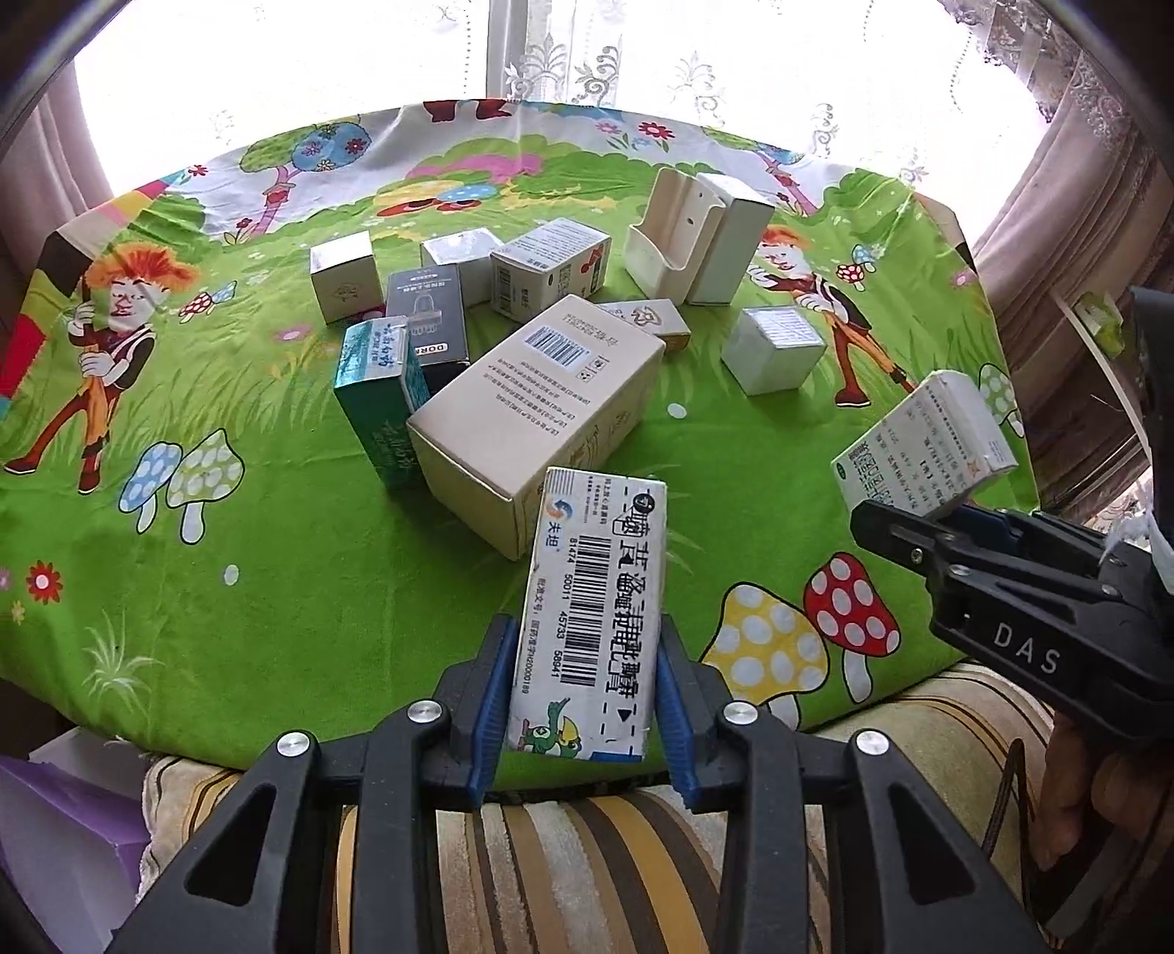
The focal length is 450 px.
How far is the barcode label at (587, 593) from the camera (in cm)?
10.9
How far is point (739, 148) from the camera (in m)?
0.42
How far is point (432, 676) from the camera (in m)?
0.15
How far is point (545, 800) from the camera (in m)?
0.14
